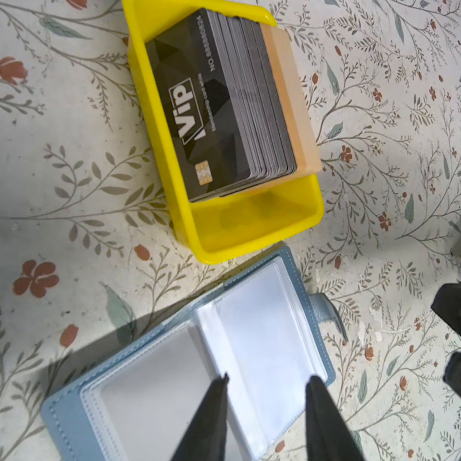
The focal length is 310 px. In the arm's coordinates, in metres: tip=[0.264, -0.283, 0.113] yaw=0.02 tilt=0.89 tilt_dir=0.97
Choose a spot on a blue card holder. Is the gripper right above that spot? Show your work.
Blue card holder: at (100, 457)
Spot straight below the gripper: (166, 350)
Error right in the image ≈ -0.028 m
Error up in the image ≈ -0.040 m
Image right, in the arm's axes = (cos(yaw), sin(yaw)) = (cos(0.02), sin(0.02)) = (1.000, 0.020)
Image up, in the arm's axes = (-sin(yaw), cos(yaw)) = (-0.020, 1.000)
Move = error right × image right + error up × image up = -0.028 × (1.000, 0.020) + (-0.040) × (-0.020, 1.000) = (-0.027, -0.041) m
New position = tip + move = (0.264, -0.283) + (-0.027, -0.041) = (0.237, -0.324) m
Length of the move = √((-0.027)² + (-0.041)²) = 0.049 m
Lined up (within 0.02 m)? 0.049 ≥ 0.02, so no
